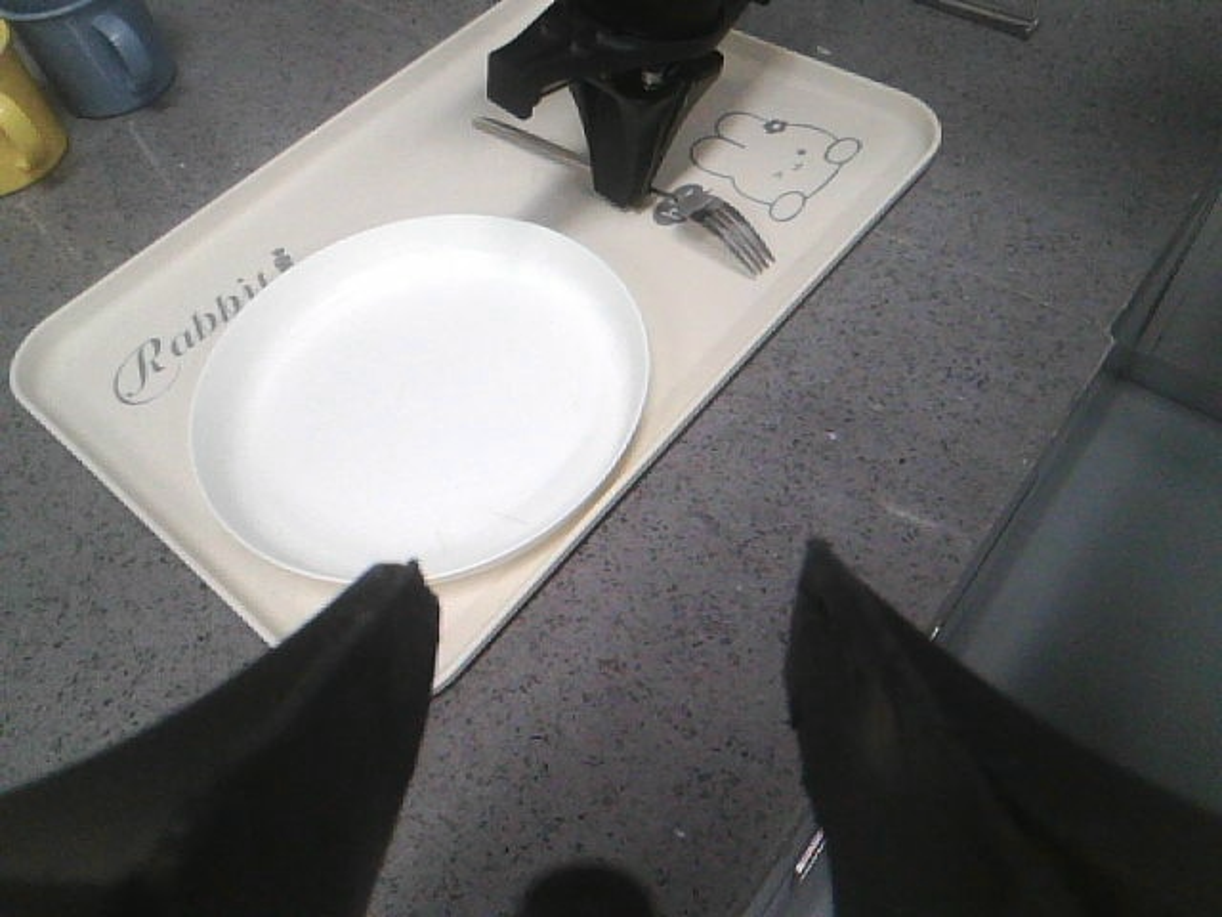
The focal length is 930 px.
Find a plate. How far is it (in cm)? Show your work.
Position in the image: (426, 392)
Edge pixels: (195, 398), (644, 398)
Apparent size = 644 − 195 = 449 px
Actual size ≈ 18.1 cm
Depth = focal length × actual size / apparent size = 930 × 18.1 / 449 = 37.5 cm
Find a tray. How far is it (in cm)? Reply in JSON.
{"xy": [107, 371], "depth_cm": 41.7}
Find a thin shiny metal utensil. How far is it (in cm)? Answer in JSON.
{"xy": [690, 201], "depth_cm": 44.4}
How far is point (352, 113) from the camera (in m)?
0.50
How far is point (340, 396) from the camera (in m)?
0.39
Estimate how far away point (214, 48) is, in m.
0.57
